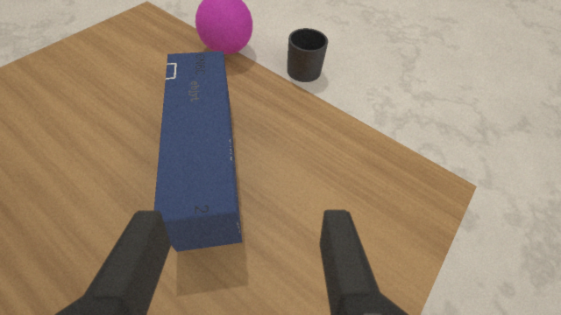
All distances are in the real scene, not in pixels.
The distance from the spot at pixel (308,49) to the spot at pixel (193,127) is 0.17 metres.
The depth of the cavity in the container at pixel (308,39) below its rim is 0.03 metres.
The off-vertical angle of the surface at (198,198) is 90°.
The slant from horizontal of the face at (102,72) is 0°.
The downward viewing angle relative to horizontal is 55°.
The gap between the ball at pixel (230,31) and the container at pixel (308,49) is 0.04 metres.
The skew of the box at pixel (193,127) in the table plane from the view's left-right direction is 81°.
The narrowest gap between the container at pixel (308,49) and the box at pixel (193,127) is 0.07 metres.
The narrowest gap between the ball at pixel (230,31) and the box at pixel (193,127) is 0.05 metres.
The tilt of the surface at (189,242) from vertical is 0°.
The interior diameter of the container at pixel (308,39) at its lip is 0.03 metres.
